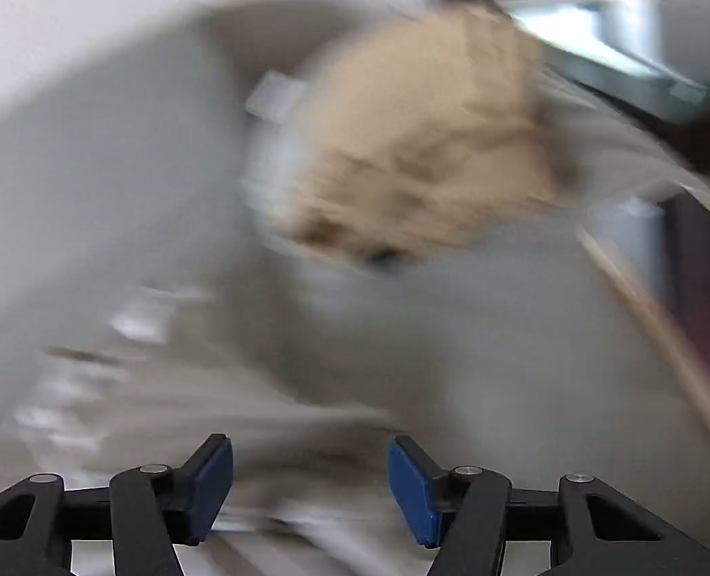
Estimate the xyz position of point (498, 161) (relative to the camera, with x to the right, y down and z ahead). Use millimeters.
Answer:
(91, -81, 306)

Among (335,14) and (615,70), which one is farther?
(335,14)

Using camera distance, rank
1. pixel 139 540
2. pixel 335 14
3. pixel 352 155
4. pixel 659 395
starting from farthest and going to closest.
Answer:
pixel 335 14, pixel 352 155, pixel 659 395, pixel 139 540

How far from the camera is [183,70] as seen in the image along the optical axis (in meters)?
0.587

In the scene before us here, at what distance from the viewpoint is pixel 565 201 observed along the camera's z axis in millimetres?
297

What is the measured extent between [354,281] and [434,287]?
0.065m

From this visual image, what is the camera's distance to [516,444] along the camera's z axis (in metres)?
0.240

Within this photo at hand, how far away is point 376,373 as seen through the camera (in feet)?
1.008

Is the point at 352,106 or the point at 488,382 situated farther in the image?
the point at 352,106

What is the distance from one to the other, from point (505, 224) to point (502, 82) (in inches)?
3.75

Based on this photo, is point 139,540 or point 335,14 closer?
point 139,540

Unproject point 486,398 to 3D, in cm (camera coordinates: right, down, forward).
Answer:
(7.1, 5.7, 25.8)

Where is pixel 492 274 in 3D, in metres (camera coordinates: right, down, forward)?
(0.081, -0.009, 0.291)

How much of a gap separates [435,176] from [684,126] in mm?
372

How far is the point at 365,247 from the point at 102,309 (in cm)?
31.8

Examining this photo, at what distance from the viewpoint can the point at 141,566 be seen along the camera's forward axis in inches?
2.24

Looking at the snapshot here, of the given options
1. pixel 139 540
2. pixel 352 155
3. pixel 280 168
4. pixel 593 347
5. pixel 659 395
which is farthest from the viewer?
pixel 280 168

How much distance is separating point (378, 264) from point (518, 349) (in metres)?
0.119

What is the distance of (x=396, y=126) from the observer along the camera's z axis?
1.103 ft

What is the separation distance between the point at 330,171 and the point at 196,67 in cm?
36.7

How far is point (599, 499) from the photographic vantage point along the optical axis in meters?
0.080

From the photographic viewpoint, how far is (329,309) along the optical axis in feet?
1.180

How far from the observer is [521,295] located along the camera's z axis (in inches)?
10.79
